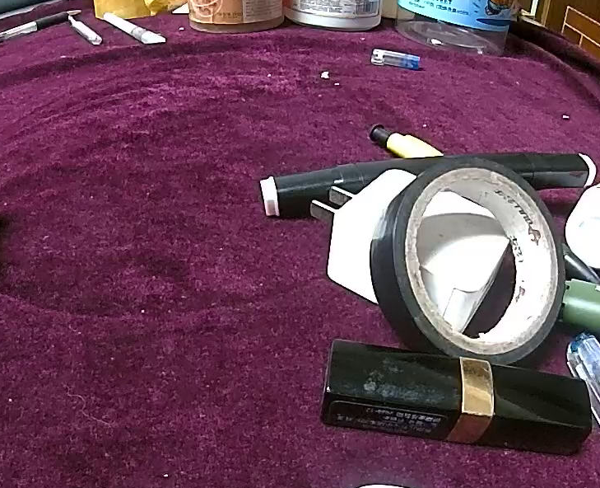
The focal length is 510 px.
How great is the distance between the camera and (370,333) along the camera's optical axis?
14.6cm

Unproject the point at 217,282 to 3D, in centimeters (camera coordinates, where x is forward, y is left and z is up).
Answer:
(15.9, 2.6, -1.2)

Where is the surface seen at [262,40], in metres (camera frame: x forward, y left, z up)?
(0.351, 0.024, 0.151)

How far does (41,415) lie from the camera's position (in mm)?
117

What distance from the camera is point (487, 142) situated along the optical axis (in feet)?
0.85

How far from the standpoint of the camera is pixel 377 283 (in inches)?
5.22

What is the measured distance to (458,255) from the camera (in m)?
0.14

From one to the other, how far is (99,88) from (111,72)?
2.8 centimetres

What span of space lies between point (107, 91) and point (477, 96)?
23.1 cm

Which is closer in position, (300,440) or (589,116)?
(300,440)

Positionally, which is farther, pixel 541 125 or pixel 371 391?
pixel 541 125

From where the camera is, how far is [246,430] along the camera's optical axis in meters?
0.12

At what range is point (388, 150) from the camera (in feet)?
0.77

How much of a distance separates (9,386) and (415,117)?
23.5cm

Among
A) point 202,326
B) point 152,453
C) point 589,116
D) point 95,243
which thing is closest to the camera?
point 152,453

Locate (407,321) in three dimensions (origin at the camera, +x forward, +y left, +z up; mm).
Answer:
(125, -27, -19)

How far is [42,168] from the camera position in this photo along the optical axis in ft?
0.71

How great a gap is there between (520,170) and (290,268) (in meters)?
0.10

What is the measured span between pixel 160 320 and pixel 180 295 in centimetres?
1.1

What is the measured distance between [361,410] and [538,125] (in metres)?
0.25

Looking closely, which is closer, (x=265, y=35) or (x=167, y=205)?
(x=167, y=205)

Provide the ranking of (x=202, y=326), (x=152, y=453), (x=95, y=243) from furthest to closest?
(x=95, y=243) > (x=202, y=326) > (x=152, y=453)

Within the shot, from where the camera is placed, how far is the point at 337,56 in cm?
34.2
